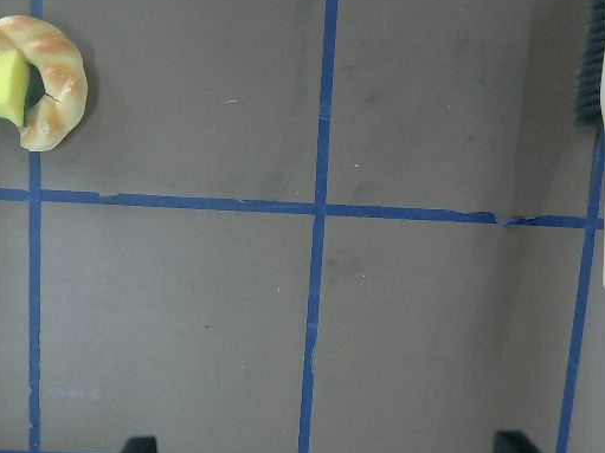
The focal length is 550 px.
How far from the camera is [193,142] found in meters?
0.47

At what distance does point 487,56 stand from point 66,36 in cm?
35.1

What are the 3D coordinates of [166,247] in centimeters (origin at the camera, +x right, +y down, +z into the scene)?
(-11.8, 1.8, 47.3)

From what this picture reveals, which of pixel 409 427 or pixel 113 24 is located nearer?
pixel 113 24

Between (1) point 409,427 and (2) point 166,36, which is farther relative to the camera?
(1) point 409,427

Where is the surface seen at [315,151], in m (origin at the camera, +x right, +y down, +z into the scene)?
(0.011, -0.063, 0.471)

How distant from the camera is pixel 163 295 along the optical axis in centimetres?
47.6

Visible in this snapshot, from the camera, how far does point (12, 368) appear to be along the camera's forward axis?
47.6 cm

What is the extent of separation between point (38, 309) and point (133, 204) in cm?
12.7

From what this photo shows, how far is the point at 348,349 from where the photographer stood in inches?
19.22

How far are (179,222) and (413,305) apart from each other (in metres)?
0.22

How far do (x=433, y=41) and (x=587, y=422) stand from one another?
0.37 m

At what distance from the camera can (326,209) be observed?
1.563ft

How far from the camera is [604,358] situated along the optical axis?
0.50m

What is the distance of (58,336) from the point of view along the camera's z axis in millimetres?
475

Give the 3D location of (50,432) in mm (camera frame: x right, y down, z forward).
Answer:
(-229, 187, 482)

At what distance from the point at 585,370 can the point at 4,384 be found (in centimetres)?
52.3

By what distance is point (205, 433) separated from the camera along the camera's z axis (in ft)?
1.60

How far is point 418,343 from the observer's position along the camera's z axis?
0.49 metres

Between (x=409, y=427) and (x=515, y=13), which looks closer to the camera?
(x=515, y=13)

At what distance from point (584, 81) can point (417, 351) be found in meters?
0.27
